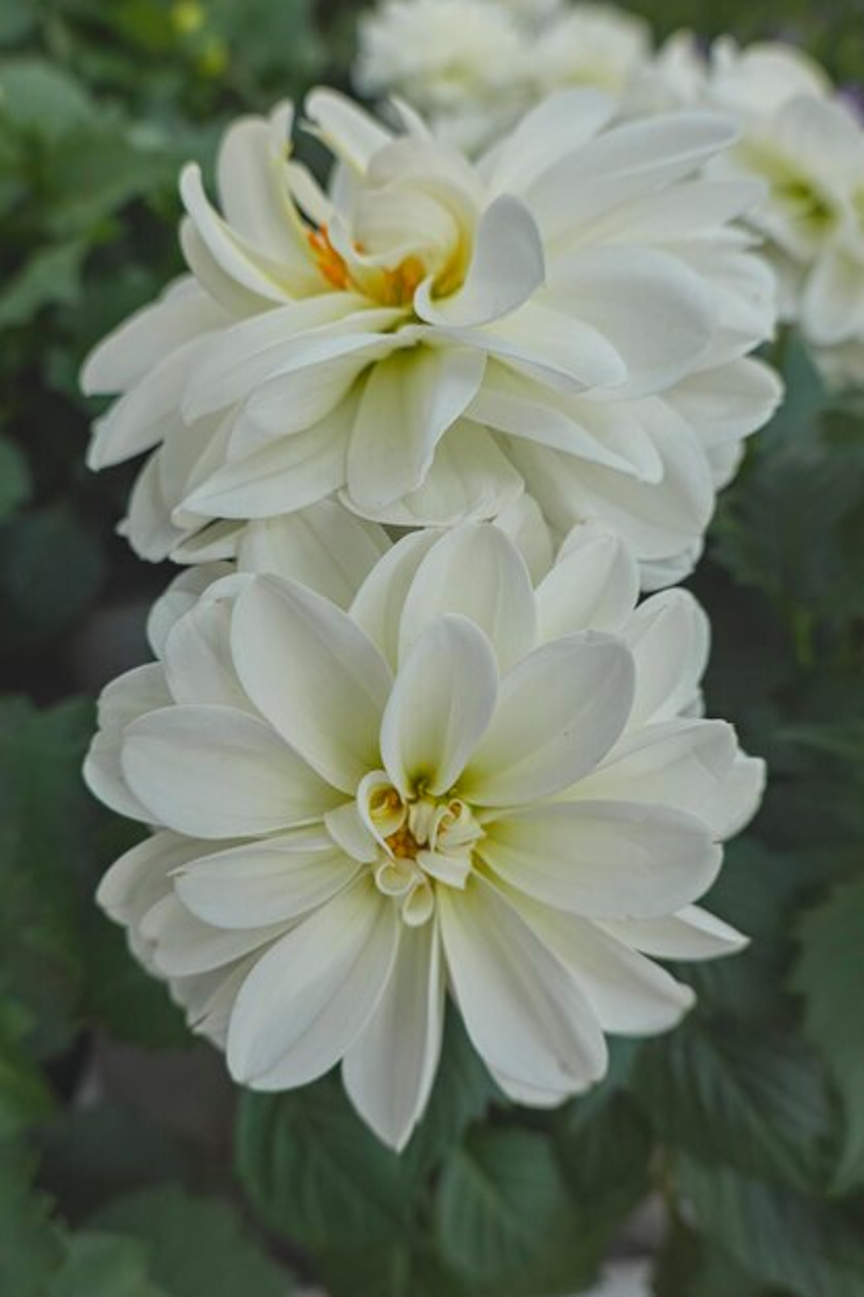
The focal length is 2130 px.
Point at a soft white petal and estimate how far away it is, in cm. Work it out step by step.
Pixel: (603, 856)
Endpoints: (479, 848), (720, 865)
Apparent size = √((720 − 479)² + (865 − 848)²) = 242 px
Real size ≈ 3.5 cm
Distance = focal length × real size / apparent size = 2130 × 3.5 / 242 = 30.8 cm
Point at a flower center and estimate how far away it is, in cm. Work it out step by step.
Pixel: (419, 846)
Endpoints: (384, 775), (432, 914)
Apparent size = √((432 − 384)² + (914 − 775)²) = 147 px
Real size ≈ 2.2 cm
Distance = focal length × real size / apparent size = 2130 × 2.2 / 147 = 31.9 cm
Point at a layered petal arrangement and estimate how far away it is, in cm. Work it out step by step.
Pixel: (452, 334)
Endpoints: (85, 378), (769, 297)
Apparent size = √((769 − 85)² + (378 − 297)²) = 689 px
Real size ≈ 10.7 cm
Distance = focal length × real size / apparent size = 2130 × 10.7 / 689 = 33.1 cm
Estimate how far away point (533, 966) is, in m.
0.313
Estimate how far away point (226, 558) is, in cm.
33.0
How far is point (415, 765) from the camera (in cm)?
32.5
